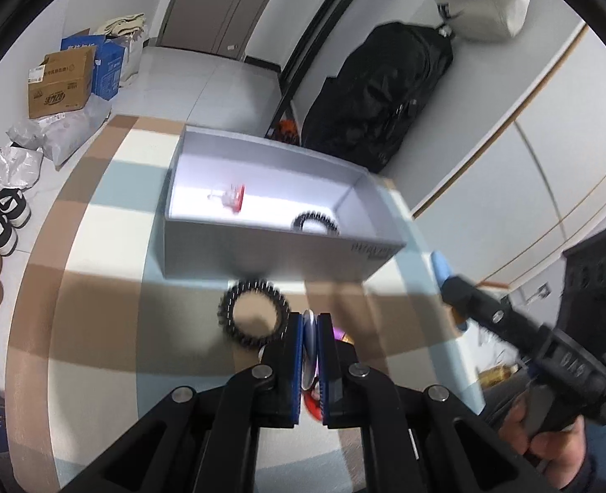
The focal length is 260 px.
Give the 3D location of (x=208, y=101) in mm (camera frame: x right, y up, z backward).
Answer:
(-523, 804, -1174)

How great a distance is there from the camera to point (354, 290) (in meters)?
0.230

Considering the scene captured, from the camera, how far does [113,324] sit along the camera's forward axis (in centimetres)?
12.1

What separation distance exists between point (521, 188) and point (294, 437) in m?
0.719

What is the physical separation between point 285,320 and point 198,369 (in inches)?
2.73

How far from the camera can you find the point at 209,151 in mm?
192

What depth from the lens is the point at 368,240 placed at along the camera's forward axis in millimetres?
179

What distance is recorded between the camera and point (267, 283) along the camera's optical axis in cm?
18.7

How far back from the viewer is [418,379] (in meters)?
0.197

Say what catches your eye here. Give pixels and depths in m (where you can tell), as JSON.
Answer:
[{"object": "small red trinket", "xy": [236, 196], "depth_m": 0.215}, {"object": "black coiled band", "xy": [253, 318]}, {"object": "open grey cardboard box", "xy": [267, 254], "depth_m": 0.164}]

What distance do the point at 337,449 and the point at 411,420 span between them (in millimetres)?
112

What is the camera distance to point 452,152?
1.363 ft

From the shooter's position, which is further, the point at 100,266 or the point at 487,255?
the point at 487,255

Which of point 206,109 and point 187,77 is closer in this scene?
point 206,109

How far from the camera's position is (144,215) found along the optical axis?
17.7 cm

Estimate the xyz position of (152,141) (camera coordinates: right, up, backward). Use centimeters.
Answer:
(-16.5, 11.7, -22.9)

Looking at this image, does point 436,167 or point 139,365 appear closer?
point 139,365

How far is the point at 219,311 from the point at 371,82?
491mm
